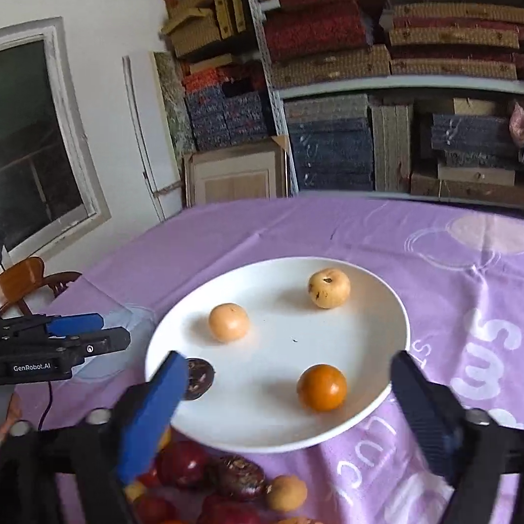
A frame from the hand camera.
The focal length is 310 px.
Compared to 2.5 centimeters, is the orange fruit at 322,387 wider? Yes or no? yes
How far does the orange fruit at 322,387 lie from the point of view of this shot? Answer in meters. 0.208 meters.
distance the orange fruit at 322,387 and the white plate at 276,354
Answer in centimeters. Roughly 8.9 centimeters.
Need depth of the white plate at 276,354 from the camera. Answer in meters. Approximately 0.290 meters.
